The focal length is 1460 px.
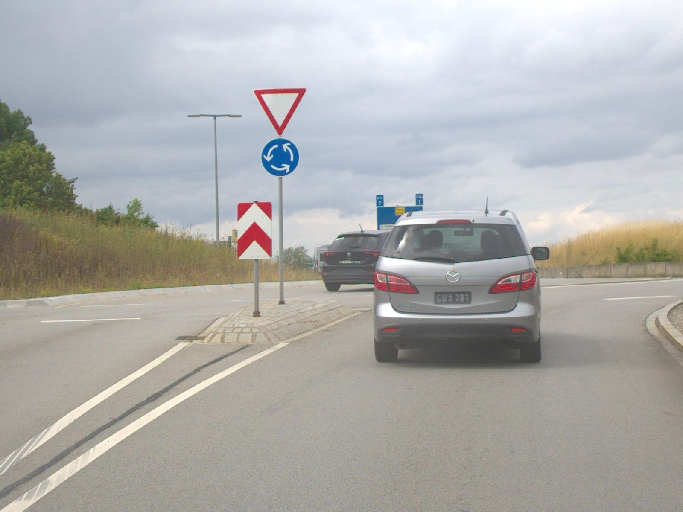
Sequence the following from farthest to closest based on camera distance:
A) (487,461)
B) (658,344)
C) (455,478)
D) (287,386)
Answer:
(658,344) → (287,386) → (487,461) → (455,478)

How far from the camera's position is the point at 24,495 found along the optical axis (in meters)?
8.28

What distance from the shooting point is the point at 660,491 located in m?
8.54

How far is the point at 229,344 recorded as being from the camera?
18.0 m

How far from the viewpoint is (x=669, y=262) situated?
65.3 m

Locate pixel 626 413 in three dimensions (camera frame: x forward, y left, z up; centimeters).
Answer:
(1190, -232, -127)

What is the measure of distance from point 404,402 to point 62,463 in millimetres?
3920

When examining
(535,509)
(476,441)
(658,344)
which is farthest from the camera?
(658,344)

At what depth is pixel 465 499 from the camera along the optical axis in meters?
8.16

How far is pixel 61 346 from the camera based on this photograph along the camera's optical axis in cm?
1843

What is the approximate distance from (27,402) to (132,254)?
32.2 metres

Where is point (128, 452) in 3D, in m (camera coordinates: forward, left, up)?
(9.82, 1.43, -1.31)

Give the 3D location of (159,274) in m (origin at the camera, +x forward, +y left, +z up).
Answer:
(43.09, 5.38, -0.53)

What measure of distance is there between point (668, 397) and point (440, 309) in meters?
2.54

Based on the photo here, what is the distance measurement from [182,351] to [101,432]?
6.86 m

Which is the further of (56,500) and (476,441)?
(476,441)

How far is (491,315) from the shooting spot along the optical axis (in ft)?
46.9

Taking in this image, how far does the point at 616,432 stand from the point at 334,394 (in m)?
3.18

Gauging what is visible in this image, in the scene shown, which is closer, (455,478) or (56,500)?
(56,500)

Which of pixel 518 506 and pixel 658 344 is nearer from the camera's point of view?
pixel 518 506

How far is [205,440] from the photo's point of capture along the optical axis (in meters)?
10.4

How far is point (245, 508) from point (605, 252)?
2634 inches

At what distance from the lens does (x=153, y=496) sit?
27.3 feet
